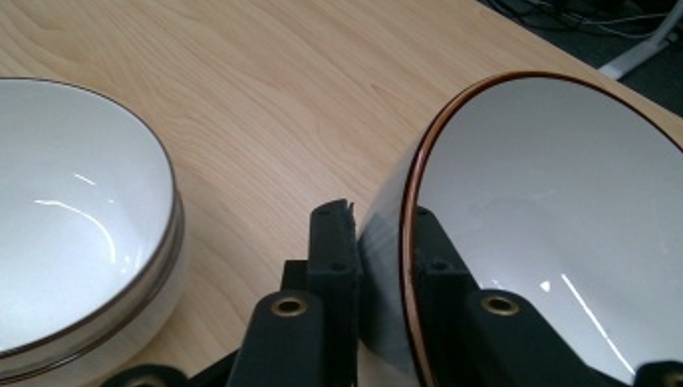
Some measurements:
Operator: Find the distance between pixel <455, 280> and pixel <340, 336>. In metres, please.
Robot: Roughly 0.022 m
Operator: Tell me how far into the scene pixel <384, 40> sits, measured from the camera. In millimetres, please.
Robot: Roughly 386 mm
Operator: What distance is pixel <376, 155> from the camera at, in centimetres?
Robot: Roughly 30.1 cm
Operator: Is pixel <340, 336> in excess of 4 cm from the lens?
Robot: Yes
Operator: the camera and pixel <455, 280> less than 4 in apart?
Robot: Yes
